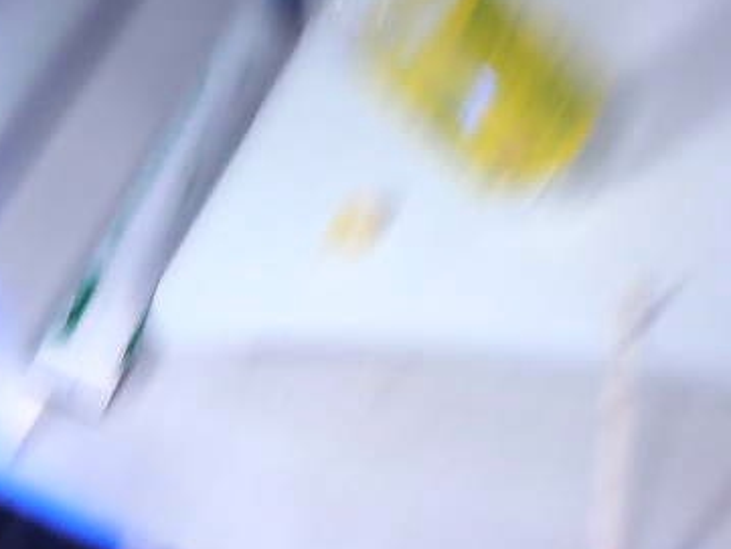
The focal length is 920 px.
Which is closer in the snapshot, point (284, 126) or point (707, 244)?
point (707, 244)

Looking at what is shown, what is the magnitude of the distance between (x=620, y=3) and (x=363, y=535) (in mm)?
285

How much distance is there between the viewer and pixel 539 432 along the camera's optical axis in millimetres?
409

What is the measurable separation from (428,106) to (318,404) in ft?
0.773

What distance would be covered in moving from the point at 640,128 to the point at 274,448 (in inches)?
11.13

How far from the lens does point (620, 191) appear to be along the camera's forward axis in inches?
14.74

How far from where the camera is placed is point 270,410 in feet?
1.875

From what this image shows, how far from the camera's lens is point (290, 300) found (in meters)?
0.514

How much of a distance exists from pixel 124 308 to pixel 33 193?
176 millimetres

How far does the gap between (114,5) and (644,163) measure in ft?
2.078

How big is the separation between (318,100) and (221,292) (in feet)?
0.511

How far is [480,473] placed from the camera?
418mm

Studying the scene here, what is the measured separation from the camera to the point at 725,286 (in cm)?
31.1

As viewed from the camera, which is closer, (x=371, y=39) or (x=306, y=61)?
(x=371, y=39)

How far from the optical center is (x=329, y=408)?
530 mm

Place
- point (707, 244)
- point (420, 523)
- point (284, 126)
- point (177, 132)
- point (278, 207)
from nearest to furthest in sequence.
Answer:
1. point (707, 244)
2. point (420, 523)
3. point (278, 207)
4. point (284, 126)
5. point (177, 132)

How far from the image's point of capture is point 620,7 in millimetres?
450

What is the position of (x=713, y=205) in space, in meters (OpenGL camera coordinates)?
(0.124, 0.024, -0.336)

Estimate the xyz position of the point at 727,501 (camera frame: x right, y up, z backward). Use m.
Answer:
(0.129, -0.081, -0.329)

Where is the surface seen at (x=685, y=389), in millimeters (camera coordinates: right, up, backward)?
(127, -46, -369)

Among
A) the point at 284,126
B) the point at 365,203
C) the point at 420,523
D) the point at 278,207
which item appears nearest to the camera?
the point at 420,523

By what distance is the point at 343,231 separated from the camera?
0.503m
